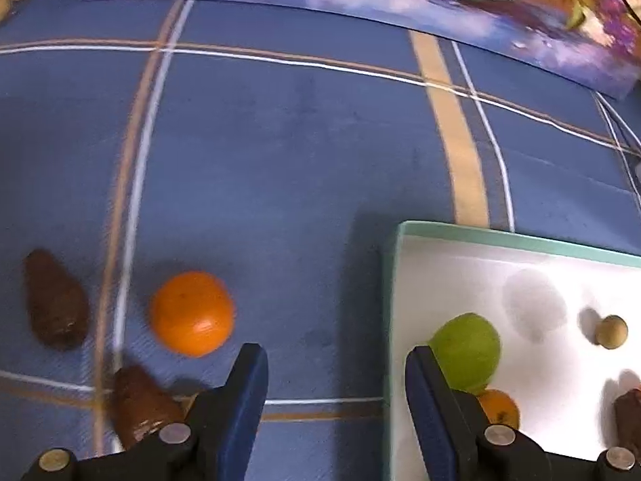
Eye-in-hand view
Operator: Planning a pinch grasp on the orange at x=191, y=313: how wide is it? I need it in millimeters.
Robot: Probably around 38 mm.
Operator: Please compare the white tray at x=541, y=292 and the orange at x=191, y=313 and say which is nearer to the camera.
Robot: That would be the orange.
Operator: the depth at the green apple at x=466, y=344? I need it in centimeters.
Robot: Approximately 19.2 cm.
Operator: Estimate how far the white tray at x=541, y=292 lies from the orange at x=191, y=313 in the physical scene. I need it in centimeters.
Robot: Estimated: 22.0 cm.
